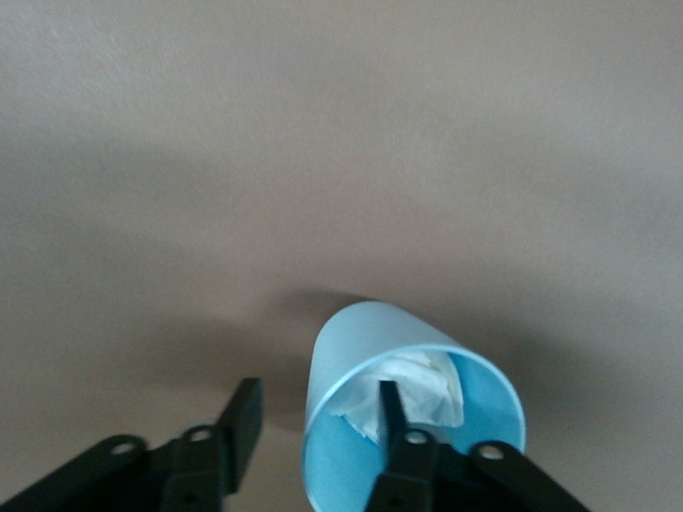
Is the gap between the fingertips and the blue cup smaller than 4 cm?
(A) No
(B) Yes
B
